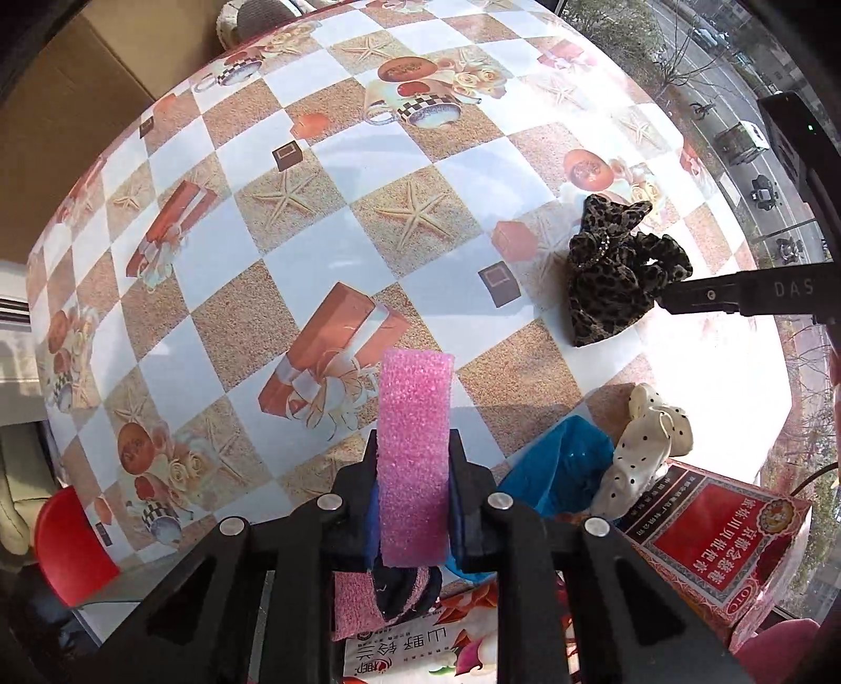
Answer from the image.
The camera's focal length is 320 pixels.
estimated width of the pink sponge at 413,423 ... 2.0 cm
